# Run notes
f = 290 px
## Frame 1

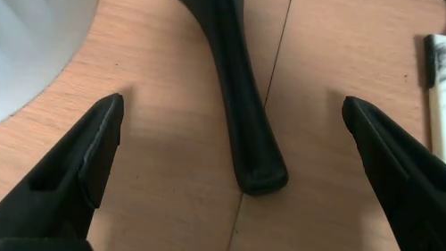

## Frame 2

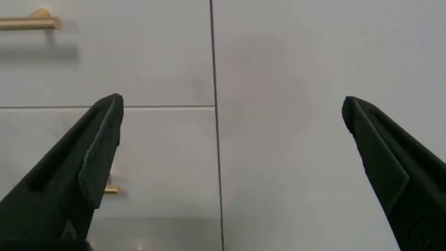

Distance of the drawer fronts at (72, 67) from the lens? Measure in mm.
283 mm
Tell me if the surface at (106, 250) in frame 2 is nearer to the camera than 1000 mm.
Yes
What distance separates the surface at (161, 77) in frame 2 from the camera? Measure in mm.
290 mm
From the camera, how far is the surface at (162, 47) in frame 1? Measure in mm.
171 mm
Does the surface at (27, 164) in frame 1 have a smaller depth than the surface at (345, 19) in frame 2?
Yes
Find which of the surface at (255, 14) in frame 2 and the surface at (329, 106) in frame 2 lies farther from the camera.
The surface at (329, 106) in frame 2
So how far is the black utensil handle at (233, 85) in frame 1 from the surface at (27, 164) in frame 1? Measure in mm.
110 mm
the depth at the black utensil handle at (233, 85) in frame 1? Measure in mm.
150 mm
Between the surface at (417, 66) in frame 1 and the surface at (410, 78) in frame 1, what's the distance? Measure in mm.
11 mm
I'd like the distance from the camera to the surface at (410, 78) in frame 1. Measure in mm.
177 mm
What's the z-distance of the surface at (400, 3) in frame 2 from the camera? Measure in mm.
237 mm
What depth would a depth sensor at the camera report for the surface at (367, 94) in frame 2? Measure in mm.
303 mm
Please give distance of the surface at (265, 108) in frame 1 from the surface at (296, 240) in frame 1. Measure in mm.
67 mm
